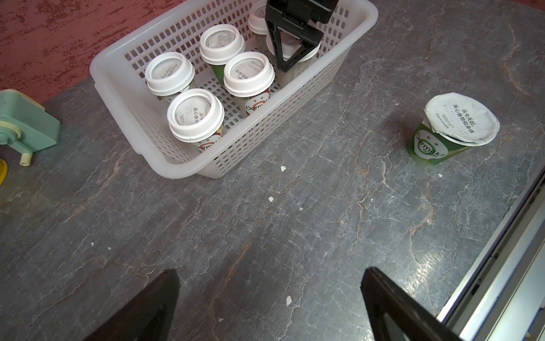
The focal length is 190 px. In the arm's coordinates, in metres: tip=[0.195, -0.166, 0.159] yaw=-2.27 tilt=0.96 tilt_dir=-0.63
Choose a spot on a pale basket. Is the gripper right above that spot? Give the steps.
Pale basket: at (118, 97)
Going straight down, the gripper lands at: (283, 276)
Gap right in the image ≈ -0.197 m
Gap up in the image ≈ 0.187 m
Image right, in the arm's axes = (cos(yaw), sin(yaw)) = (cos(-2.27), sin(-2.27)) = (-0.644, -0.765)
Image up, in the arm's axes = (-sin(yaw), cos(yaw)) = (0.765, -0.644)
Move = gap right × image right + gap up × image up = -0.197 × (-0.644, -0.765) + 0.187 × (0.765, -0.644) = (0.270, 0.030) m
Target = tip + move = (0.195, -0.166) + (0.270, 0.030) = (0.465, -0.136) m
Distance to move = √(0.270² + 0.030²) = 0.272 m
Lined up (within 0.02 m)? 0.272 ≥ 0.02, so no
